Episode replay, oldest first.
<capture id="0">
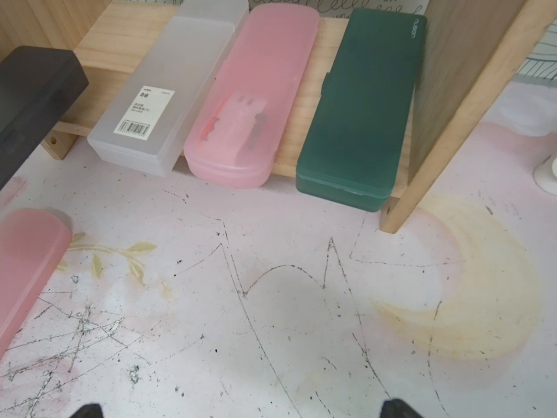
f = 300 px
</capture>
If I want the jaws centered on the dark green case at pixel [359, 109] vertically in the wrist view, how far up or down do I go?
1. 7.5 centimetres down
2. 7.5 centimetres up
2.
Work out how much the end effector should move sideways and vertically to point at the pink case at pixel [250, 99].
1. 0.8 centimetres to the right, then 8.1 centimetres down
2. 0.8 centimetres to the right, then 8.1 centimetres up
2.
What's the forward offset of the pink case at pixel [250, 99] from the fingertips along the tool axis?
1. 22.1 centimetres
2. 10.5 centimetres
1.
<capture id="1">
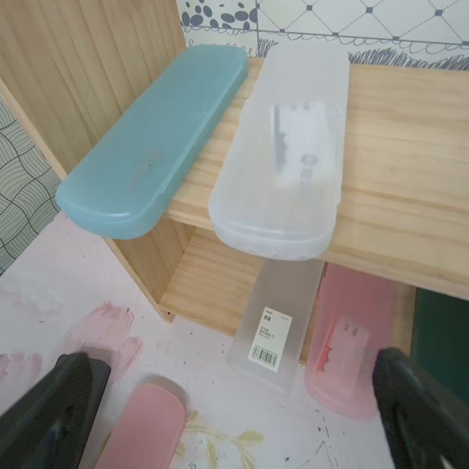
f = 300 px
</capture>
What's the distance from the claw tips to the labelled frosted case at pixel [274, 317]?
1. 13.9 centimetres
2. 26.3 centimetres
2.
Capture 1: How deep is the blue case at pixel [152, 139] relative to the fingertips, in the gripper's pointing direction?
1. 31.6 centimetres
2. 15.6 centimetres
2.
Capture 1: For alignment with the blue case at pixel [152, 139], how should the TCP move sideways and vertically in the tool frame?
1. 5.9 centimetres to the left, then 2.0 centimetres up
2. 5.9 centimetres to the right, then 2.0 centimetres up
1.
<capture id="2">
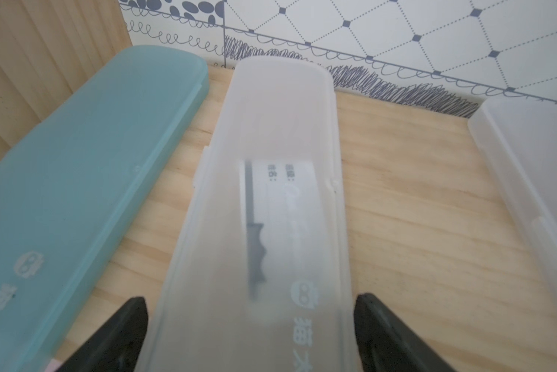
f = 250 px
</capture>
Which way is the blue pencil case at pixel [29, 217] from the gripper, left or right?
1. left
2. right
1.
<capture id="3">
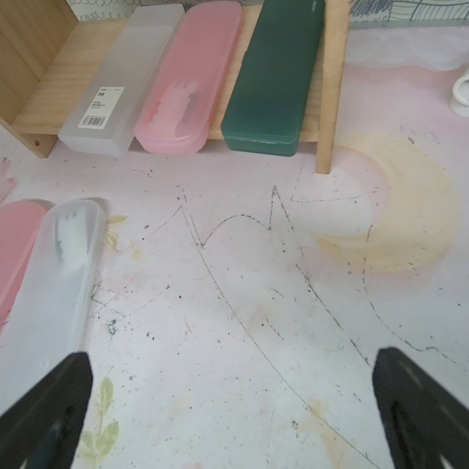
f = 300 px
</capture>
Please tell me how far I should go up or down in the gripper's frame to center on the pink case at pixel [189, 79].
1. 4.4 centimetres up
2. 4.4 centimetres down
1.
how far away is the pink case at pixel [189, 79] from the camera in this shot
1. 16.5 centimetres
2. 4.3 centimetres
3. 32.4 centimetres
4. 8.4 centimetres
3.
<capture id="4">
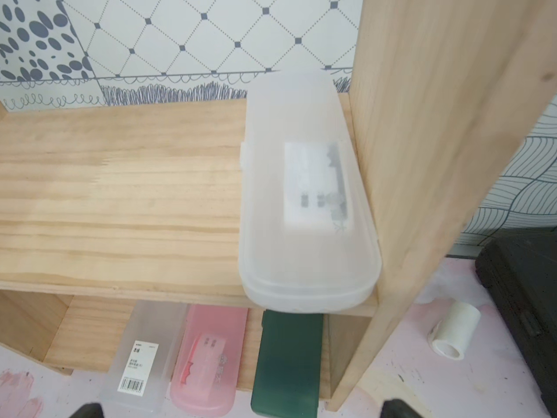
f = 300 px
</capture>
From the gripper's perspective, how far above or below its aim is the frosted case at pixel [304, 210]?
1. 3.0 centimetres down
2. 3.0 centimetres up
2.
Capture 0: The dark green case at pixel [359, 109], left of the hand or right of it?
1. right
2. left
1.
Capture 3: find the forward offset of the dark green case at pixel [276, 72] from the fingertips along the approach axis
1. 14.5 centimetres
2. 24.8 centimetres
2.
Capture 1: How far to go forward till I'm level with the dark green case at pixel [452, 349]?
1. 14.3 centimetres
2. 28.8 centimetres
1.
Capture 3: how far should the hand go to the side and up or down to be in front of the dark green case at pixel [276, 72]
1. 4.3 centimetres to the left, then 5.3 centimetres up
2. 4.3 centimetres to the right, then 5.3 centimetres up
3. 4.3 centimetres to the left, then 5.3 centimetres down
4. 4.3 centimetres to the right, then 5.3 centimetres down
2.
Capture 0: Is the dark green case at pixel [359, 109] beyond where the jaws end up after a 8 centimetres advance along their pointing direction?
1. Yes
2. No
1.
